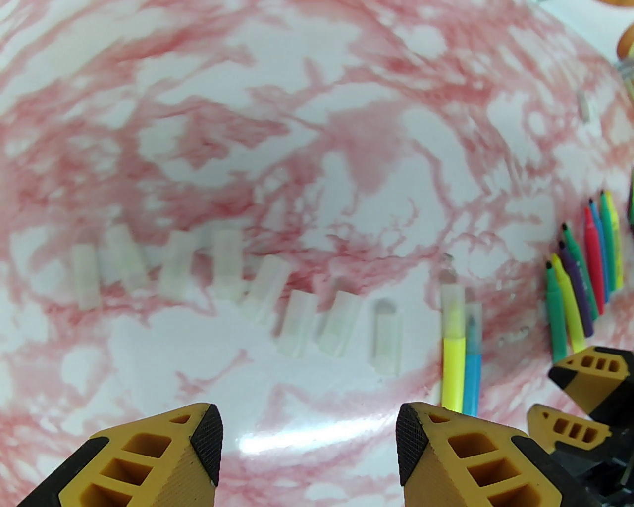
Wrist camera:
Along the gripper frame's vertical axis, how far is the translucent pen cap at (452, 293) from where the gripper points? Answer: down 1.2 inches
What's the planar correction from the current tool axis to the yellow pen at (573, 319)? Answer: right 10.1 inches / down 2.9 inches
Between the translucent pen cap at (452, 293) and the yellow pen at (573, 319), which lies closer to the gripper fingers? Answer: translucent pen cap
